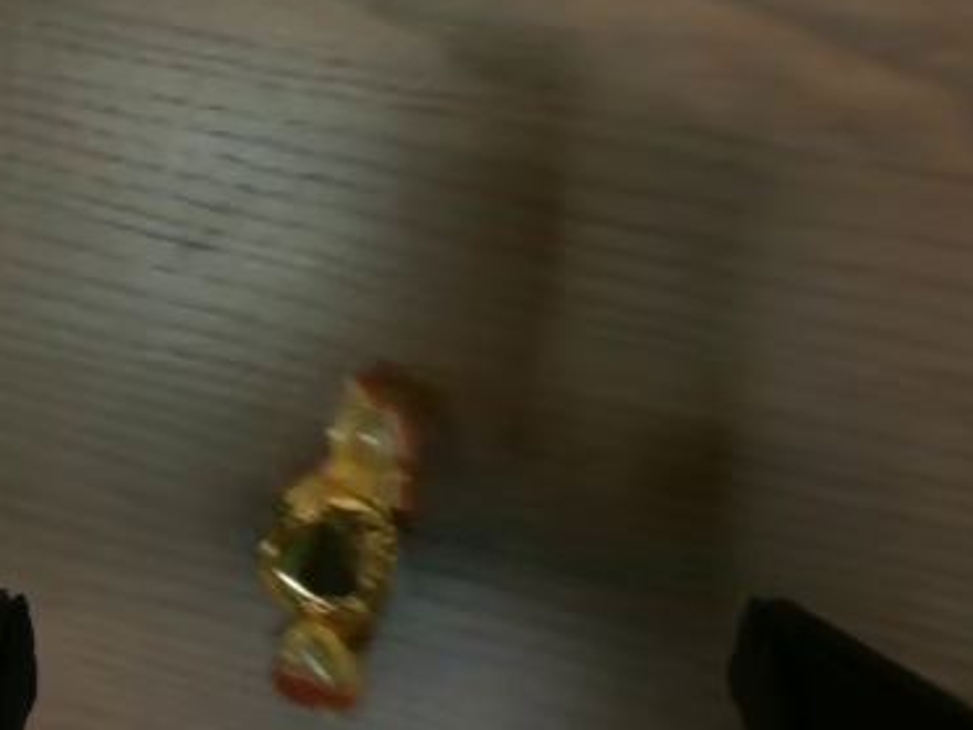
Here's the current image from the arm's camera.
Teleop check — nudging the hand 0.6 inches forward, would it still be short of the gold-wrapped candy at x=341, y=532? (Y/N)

Y

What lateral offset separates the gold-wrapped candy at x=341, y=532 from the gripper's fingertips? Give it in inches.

left 0.3 inches

